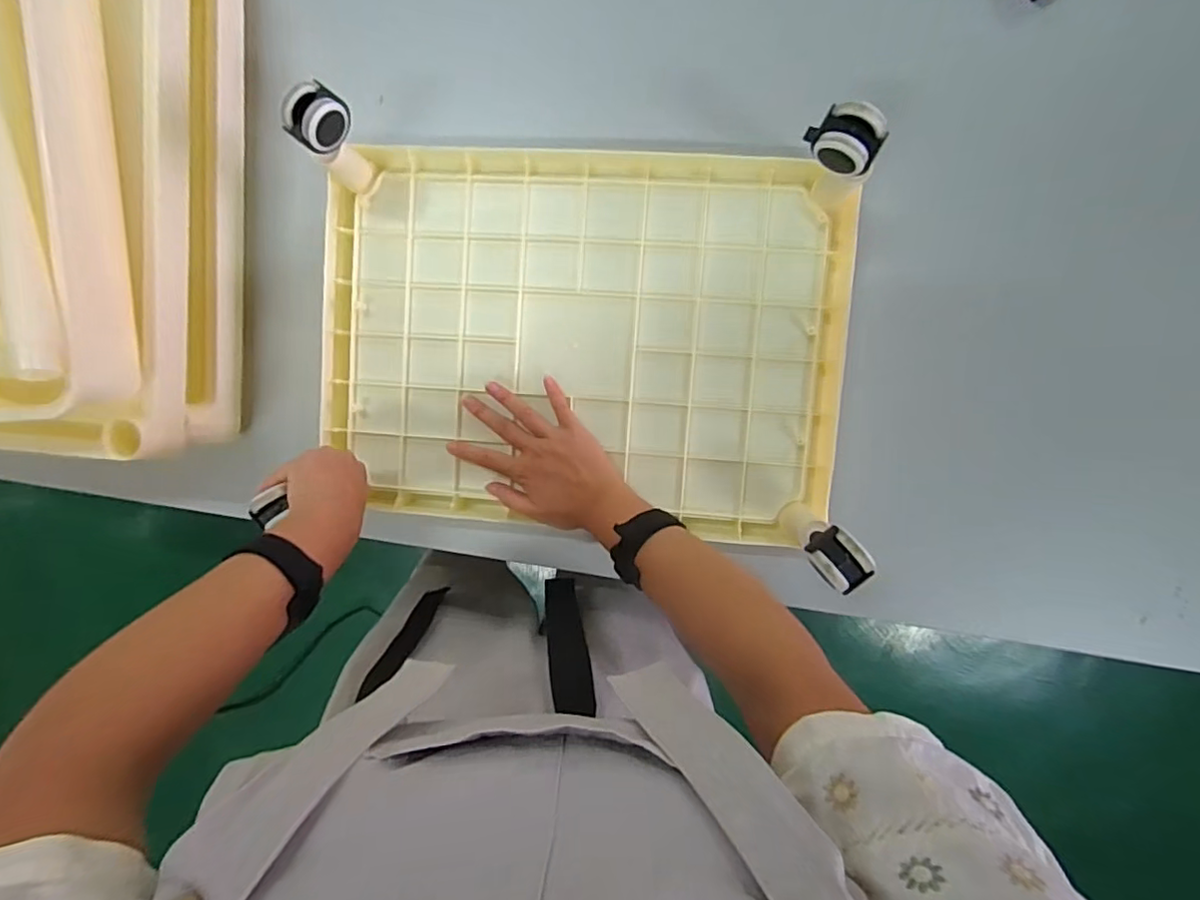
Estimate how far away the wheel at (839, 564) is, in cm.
46.9
